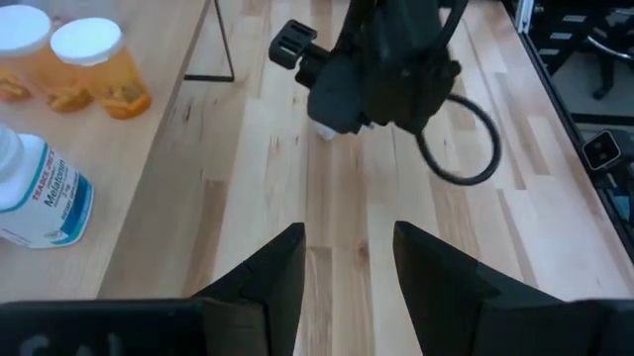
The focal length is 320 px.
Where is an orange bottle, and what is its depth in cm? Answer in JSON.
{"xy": [86, 41], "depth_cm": 22.4}
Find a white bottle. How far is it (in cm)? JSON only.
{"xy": [47, 193], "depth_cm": 18.3}
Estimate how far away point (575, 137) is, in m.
0.48
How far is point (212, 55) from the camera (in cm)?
54.1
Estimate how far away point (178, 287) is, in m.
0.34
